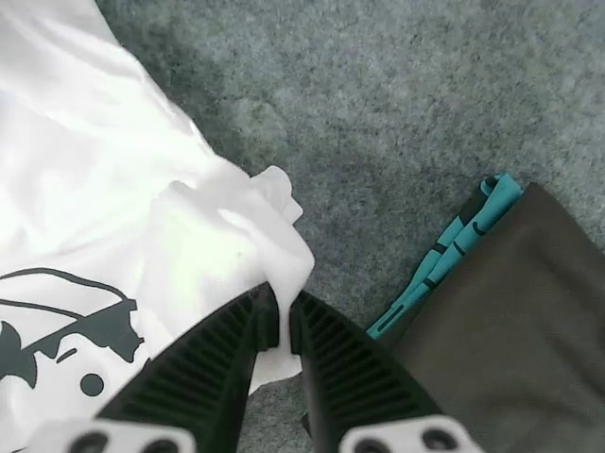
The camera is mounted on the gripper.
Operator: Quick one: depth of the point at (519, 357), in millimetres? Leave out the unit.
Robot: 227
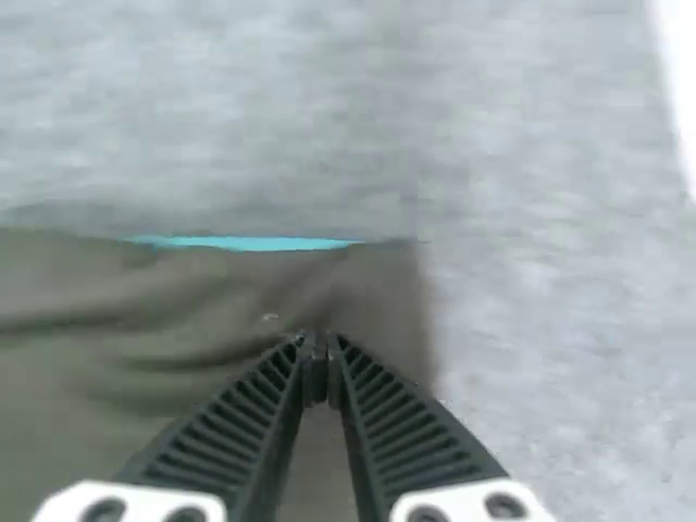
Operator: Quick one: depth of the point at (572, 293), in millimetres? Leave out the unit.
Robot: 233
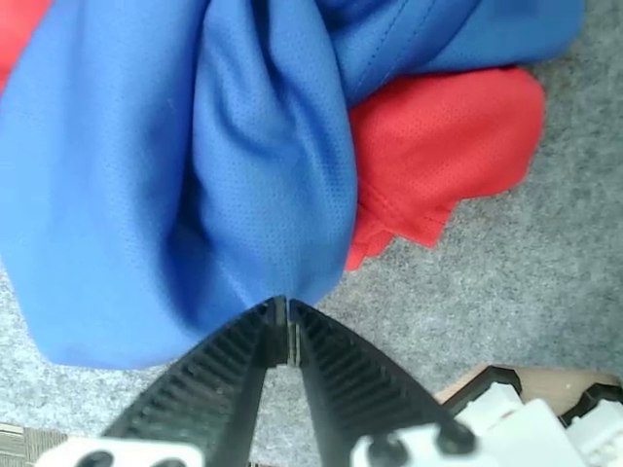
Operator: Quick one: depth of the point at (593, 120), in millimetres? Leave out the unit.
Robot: 173
